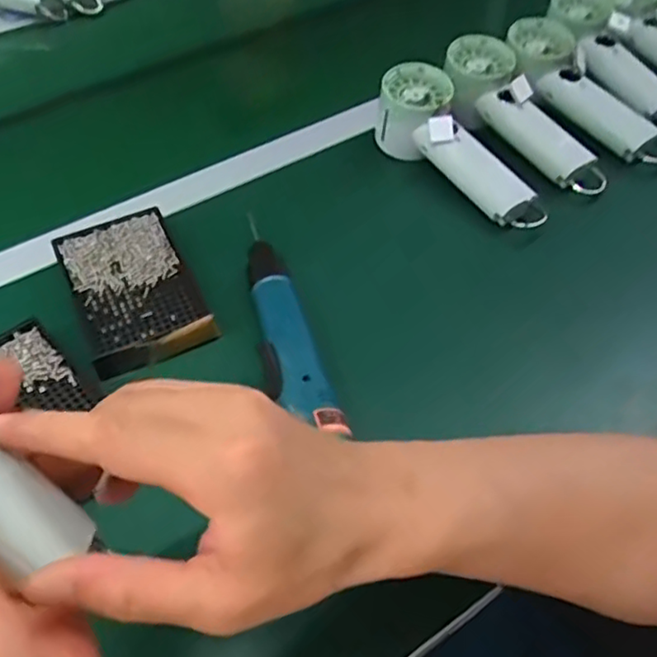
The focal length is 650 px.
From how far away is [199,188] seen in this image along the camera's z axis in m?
0.62

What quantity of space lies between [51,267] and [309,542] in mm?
347

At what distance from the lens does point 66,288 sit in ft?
1.57

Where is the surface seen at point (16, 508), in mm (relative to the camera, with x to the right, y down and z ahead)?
(-113, 65, 233)

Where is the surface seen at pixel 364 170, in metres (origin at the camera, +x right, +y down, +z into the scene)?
(0.037, -0.164, 0.672)

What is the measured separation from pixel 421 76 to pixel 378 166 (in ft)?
0.32

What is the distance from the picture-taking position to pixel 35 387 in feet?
1.42

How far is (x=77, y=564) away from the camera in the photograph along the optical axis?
224 mm

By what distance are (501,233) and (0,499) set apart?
0.43 meters

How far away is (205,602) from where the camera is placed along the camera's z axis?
0.23 m

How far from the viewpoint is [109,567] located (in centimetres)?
22.7

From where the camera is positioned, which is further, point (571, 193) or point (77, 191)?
point (77, 191)

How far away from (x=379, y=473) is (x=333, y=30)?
107.4cm

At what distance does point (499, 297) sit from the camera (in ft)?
2.02

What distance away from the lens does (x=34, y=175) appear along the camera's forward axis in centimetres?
103.3

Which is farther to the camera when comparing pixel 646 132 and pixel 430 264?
pixel 430 264

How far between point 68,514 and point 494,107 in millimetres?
520

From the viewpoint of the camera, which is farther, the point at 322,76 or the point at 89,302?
the point at 322,76

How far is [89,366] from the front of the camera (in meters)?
0.44

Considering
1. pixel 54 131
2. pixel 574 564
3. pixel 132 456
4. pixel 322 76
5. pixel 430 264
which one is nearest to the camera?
pixel 132 456

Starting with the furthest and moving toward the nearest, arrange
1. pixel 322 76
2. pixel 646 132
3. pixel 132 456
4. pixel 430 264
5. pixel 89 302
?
pixel 322 76
pixel 430 264
pixel 646 132
pixel 89 302
pixel 132 456

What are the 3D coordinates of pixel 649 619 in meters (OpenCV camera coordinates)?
(0.160, 0.145, 0.323)

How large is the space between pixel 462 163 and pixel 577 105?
0.534 feet
